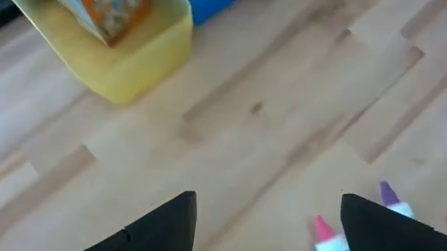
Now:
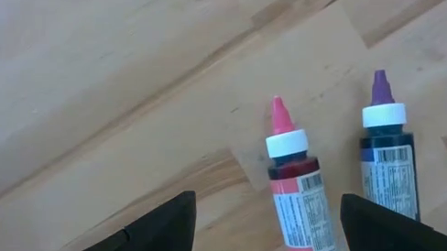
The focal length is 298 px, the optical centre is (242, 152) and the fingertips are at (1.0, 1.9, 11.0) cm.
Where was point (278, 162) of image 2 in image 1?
out of view
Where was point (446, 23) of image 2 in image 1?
[418, 138]
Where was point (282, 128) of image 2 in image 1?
[326, 237]
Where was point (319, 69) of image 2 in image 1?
[336, 191]
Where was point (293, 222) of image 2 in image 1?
out of view
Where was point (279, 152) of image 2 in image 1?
out of view
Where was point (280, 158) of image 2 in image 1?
out of view
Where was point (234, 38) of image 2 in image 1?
[274, 175]
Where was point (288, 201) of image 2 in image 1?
out of view
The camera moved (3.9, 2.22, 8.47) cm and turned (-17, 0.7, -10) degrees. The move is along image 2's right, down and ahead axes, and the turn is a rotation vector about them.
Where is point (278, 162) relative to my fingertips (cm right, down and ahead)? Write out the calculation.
In image 1: out of view, so can't triangulate
Estimated depth ≈ 19.4 cm
Right of the camera = (x - centre x) × depth / focal length = (278 - 242) × 19.4 / 298 = 2.3 cm
Down from the camera = (y - centre y) × depth / focal length = (162 - 152) × 19.4 / 298 = 0.7 cm
From the fingertips = (right, down, depth) - fingertips = (2.3, 0.7, 19.4) - (1.0, 1.9, 11.0) = (1.3, -1.2, 8.4) cm
Is that point where the fingertips would close? no
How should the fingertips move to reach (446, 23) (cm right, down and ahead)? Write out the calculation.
In image 1: (418, 138)
Lens distortion: small
Without the rotation = (418, 138) rotated by (17, -0.7, 10) degrees = (428, 79)
Shift in y = 79 - 23 = 56 px
Pixels from centre = 79 - 152 = -73 px
Depth = (focal length × move down - pixels from centre × move ahead) / shift = (298 × 2.22 - (-73) × 8.47) / 56 = (661.56 - (-618.31)) / 56 = 1279.87 / 56 = 22.9 cm
Right of the camera ≈ 15.9 cm
Down from the camera ≈ -10.1 cm
From the fingertips = (right, down, depth) - fingertips = (15.9, -10.1, 22.9) - (1.0, 1.9, 11.0) = (14.9, -12.0, 11.9) cm
Is that point where the fingertips would close? no
